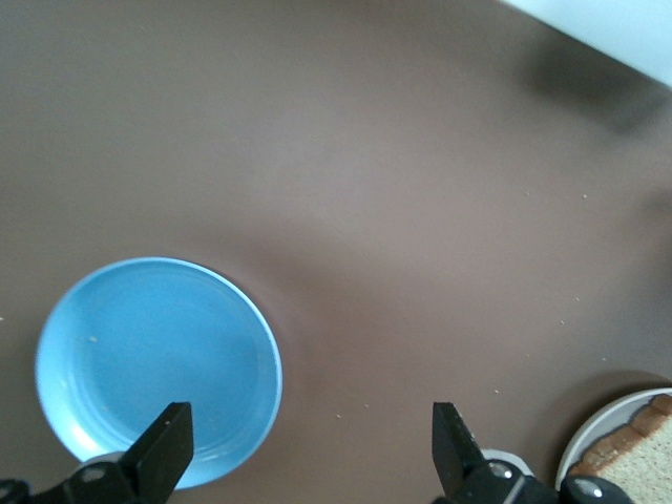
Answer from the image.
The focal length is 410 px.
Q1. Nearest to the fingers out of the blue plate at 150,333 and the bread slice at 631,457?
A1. the blue plate

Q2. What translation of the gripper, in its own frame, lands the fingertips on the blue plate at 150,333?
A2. 15.3 cm left, 2.0 cm down, 18.3 cm forward

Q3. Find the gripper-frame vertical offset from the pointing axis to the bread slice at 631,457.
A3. 13.4 cm down

